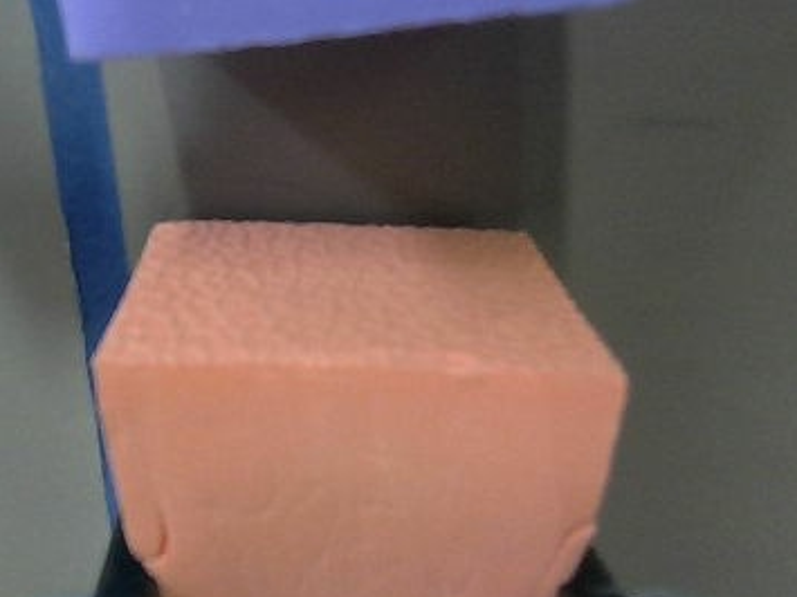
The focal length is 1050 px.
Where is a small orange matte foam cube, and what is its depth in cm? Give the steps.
Pixel: (362, 418)
Edges: (123, 516), (592, 531)
Span in pixels = √((592 - 123)² + (531 - 516)²) = 469 px
Actual span ≈ 5.5 cm
Distance from the camera = focal length × actual span / span in pixels = 1050 × 5.5 / 469 = 12.3 cm
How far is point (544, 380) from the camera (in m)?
0.12
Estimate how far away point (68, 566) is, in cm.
20.3
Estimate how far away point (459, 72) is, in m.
0.17
